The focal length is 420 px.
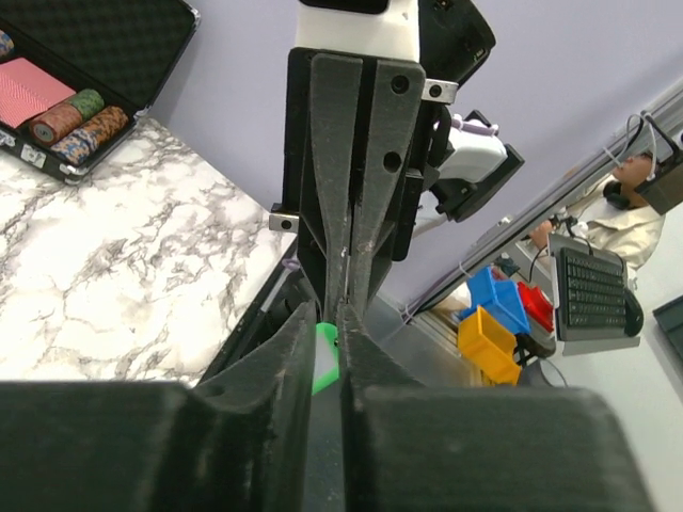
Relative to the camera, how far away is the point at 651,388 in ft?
7.345

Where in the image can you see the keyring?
[324, 357]

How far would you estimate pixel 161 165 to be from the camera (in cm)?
76.6

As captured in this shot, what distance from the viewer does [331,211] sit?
6.85 inches

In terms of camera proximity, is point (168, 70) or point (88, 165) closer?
point (88, 165)

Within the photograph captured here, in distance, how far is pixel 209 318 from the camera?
2.059ft

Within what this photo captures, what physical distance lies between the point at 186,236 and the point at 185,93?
329mm

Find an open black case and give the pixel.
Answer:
[96,43]

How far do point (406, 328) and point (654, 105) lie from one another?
0.603 meters

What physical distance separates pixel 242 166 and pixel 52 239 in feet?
1.388

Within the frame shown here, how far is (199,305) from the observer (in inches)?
24.80

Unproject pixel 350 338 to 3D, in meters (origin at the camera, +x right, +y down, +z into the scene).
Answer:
(0.002, 0.020, 0.108)

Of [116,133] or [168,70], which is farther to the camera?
[168,70]

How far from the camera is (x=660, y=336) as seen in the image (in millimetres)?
2360

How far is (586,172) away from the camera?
2.364 ft

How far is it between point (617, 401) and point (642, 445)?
28.3cm

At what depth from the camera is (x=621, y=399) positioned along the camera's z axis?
7.669 feet

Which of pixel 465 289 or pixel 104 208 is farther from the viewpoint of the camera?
pixel 465 289

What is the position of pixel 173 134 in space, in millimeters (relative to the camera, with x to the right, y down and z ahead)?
(-363, -269, 884)
